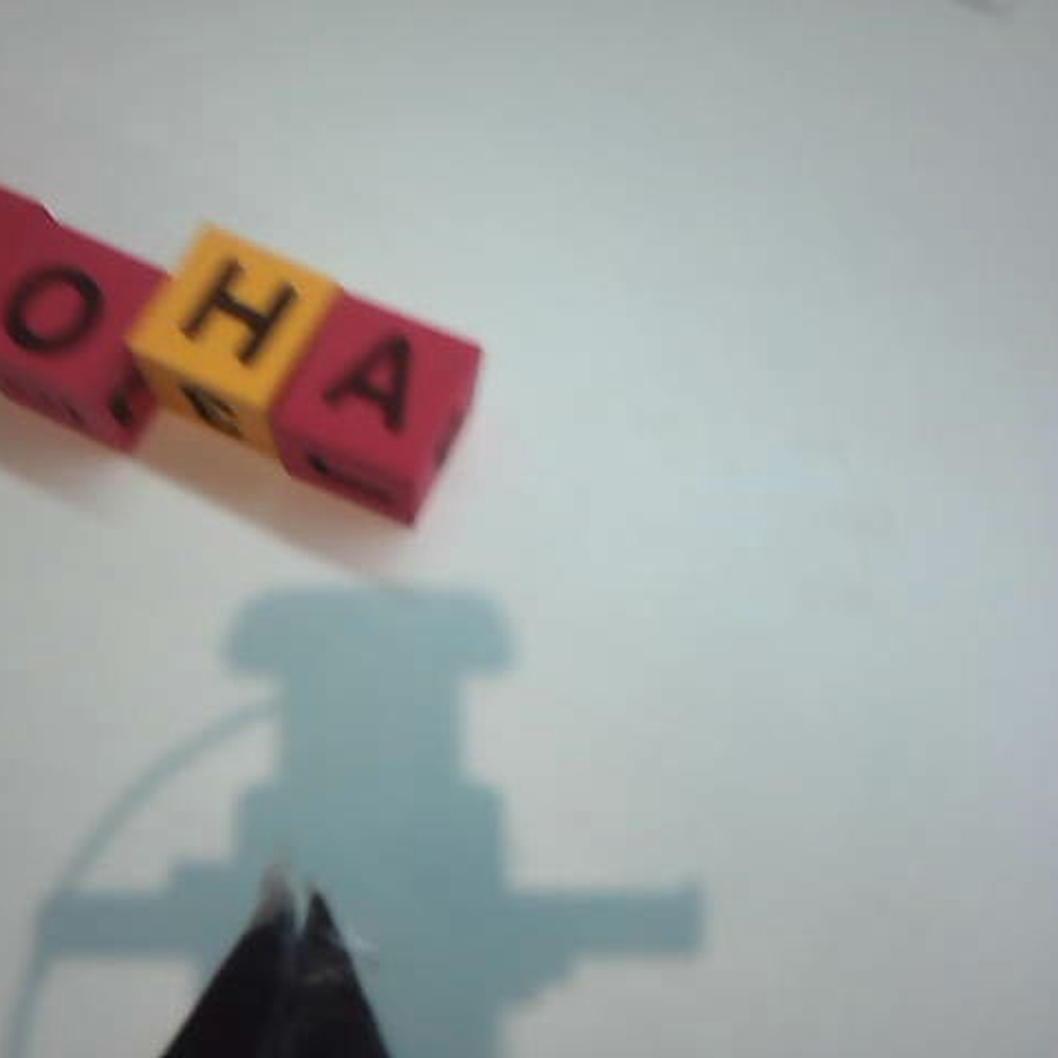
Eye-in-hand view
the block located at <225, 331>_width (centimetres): 5.0
